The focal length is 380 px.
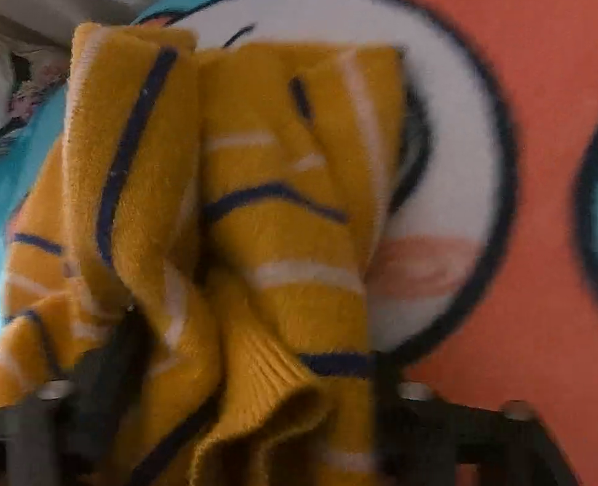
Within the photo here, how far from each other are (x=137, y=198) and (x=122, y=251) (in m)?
0.013

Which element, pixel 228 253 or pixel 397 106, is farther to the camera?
pixel 397 106

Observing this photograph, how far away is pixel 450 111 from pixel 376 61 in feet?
0.102

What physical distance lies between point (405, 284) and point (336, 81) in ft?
0.229

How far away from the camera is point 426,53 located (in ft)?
0.414

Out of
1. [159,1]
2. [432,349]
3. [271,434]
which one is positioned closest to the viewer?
[271,434]

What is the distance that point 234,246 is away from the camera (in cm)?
9.4

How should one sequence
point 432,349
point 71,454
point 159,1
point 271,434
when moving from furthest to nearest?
point 159,1 → point 432,349 → point 271,434 → point 71,454

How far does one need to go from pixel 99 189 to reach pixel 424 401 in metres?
0.091

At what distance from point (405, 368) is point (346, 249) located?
0.043 meters

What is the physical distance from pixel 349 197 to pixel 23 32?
44.3 cm

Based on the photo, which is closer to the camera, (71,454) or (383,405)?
(71,454)

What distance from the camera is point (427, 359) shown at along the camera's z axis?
0.106 metres

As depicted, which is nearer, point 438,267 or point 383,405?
point 383,405

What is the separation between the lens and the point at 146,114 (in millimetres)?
85

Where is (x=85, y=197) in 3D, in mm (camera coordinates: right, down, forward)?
(-51, -11, 80)

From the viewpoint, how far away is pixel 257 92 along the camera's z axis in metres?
0.106

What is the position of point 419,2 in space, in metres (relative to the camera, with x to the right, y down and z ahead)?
(0.056, -0.099, 0.131)

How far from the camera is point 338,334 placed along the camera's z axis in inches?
3.48

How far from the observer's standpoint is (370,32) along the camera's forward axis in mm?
141

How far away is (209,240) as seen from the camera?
0.098 m

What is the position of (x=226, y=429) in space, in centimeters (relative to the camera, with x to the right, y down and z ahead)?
(-1.5, 4.3, 7.9)

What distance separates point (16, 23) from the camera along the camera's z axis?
283 millimetres
